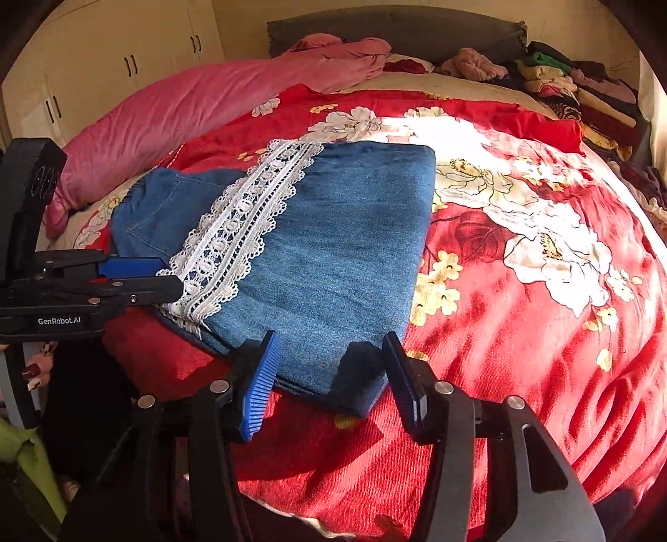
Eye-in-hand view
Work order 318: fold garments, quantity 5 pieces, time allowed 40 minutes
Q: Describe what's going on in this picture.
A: Black grippers with blue pads are held near a folded blue garment with white lace trim, which lies on a bed with a red floral cover.
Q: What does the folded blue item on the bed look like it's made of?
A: It looks like it's made of denim.
Q: Tell me the distance between the camera and pixel <155, 240>. (Unit: millimeters) No need to be exact. Don't use digits.
A: Two hundred five millimetres.
Q: Could you estimate how far the red floral bed @ <521, 341> is from the camera (millimeters)? No need to be exact. Don't use digits.
A: One hundred sixteen millimetres.
Q: Could you figure out which of pixel <184, 206> and pixel <334, 296> is farther away?
A: Pixel <184, 206>.
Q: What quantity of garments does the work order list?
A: 5 pieces
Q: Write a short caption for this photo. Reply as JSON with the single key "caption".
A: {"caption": "Grippers beside folded clothing on a floral bed"}
